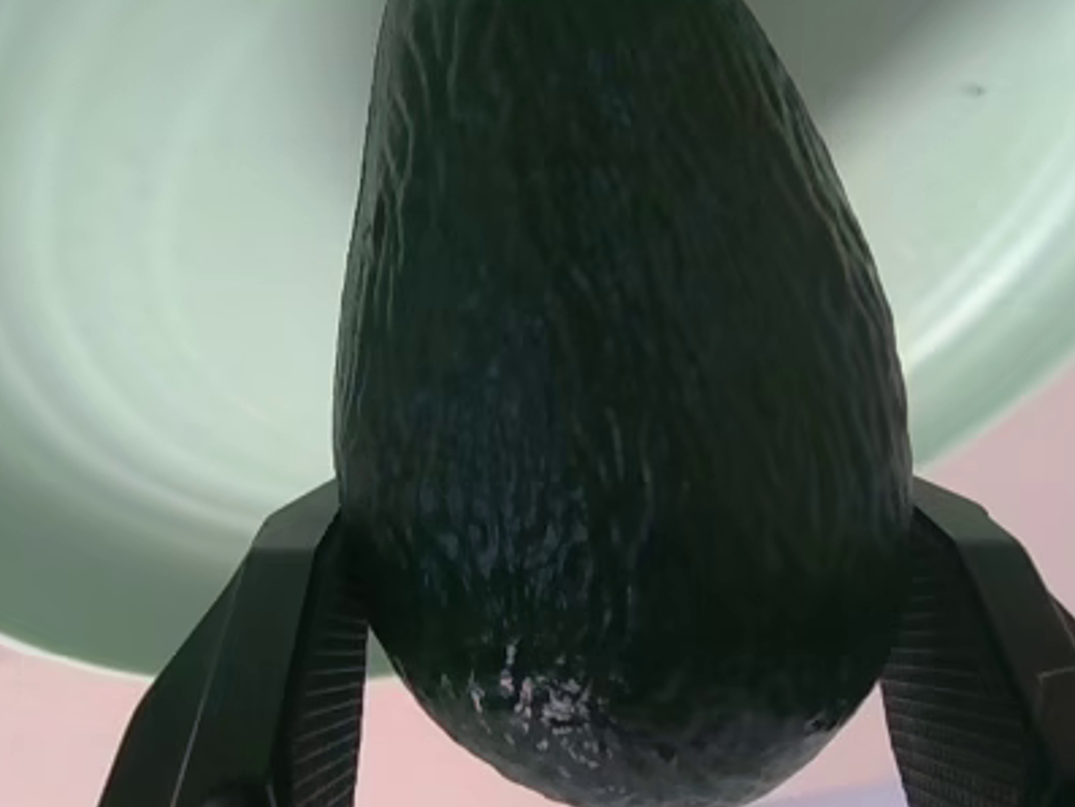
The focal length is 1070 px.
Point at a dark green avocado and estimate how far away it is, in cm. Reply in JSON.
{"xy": [626, 450], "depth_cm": 8.8}
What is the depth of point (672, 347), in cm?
8.8
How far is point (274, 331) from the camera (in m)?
0.16
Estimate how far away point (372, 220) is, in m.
0.10
